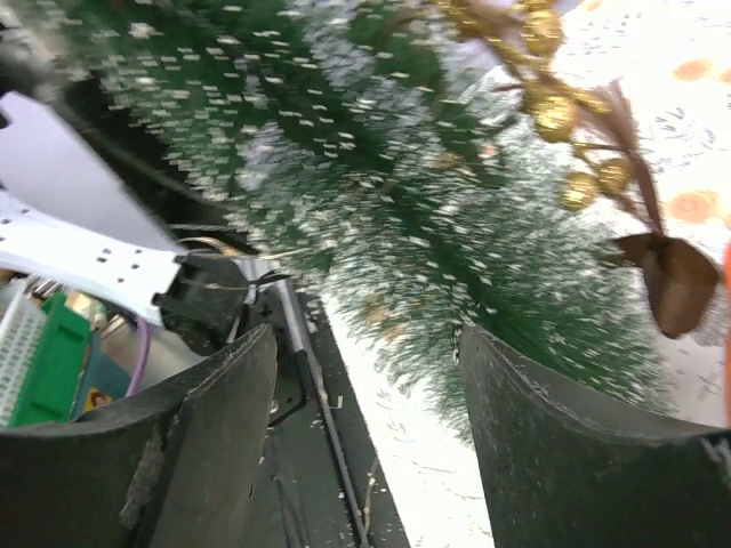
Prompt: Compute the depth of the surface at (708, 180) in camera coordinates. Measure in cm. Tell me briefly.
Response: The distance from the camera to the surface at (708, 180) is 37.1 centimeters.

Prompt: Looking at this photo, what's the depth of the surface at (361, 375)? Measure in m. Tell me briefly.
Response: In camera coordinates, the surface at (361, 375) has a depth of 0.447 meters.

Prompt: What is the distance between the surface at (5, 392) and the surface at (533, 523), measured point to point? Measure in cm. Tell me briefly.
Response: The surface at (533, 523) lies at a distance from the surface at (5, 392) of about 56.6 centimeters.

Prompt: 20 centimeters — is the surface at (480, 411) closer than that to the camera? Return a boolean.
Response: true

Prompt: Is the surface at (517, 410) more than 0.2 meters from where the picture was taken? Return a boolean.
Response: false

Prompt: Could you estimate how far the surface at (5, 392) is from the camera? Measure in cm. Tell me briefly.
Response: The surface at (5, 392) appears at a camera distance of 46.2 centimeters.

